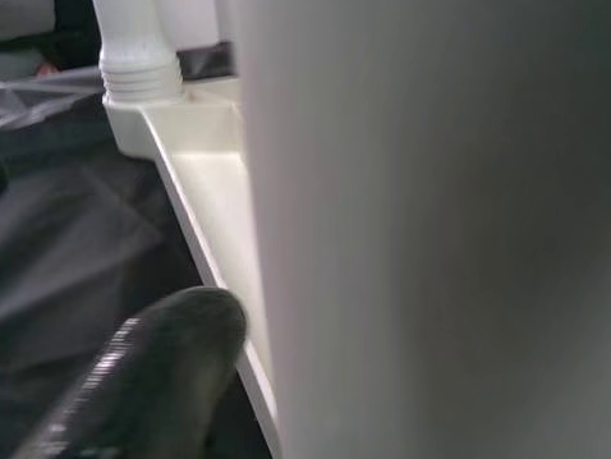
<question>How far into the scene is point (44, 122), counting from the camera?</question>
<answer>41.7 centimetres, roughly.</answer>
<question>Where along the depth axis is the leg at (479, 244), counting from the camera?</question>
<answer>The camera is 4.7 centimetres from the leg at (479, 244).</answer>
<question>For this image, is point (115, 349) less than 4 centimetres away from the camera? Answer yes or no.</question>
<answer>No</answer>
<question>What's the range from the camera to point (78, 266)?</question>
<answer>Estimated at 25.7 centimetres.</answer>
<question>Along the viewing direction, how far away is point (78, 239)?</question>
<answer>27.7 centimetres from the camera.</answer>
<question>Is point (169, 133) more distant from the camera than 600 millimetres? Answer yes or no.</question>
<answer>No</answer>
